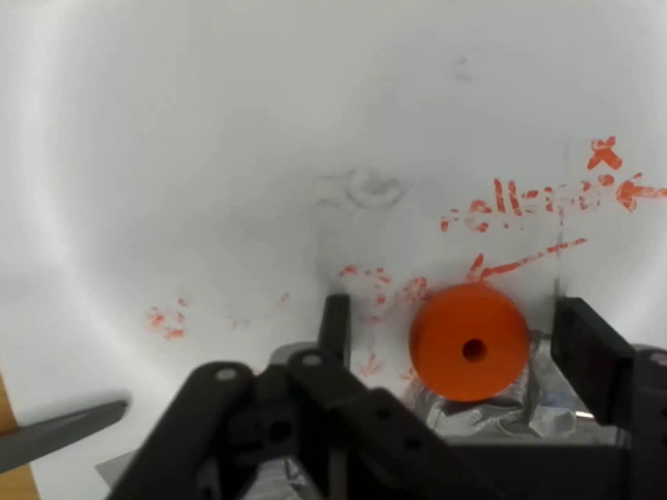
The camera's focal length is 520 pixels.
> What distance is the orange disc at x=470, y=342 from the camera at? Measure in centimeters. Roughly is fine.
16
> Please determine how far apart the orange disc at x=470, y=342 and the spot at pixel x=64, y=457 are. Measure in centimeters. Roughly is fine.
15
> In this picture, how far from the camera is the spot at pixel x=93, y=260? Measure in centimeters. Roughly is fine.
16
